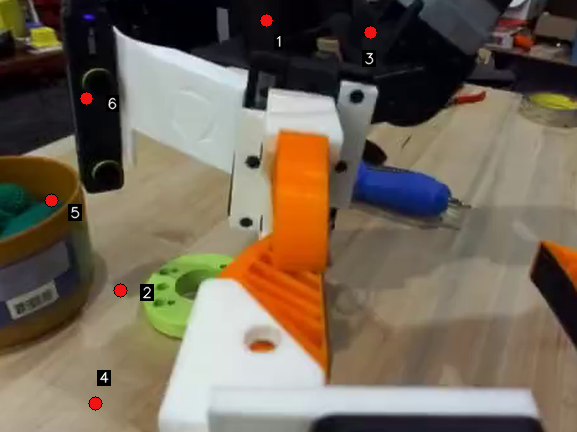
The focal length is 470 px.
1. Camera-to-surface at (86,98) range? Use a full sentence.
Seen from the camera, the surface at (86,98) lies at a depth of 0.280 meters.
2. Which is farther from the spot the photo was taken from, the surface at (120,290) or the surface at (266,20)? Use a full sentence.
Of the surface at (120,290) and the surface at (266,20), the one with the larger depth is the surface at (120,290).
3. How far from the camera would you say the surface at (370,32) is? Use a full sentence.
The distance between the lens and the surface at (370,32) is 0.319 meters.
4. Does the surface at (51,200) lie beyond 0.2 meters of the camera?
Yep
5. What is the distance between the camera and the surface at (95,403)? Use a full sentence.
Measured from the camera, the surface at (95,403) is 0.323 meters away.
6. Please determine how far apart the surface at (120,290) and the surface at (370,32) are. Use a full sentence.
The 3D distance between the surface at (120,290) and the surface at (370,32) comes to 0.293 meters.
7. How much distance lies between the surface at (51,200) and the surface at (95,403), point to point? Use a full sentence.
distance from the surface at (51,200) to the surface at (95,403) is roughly 0.183 meters
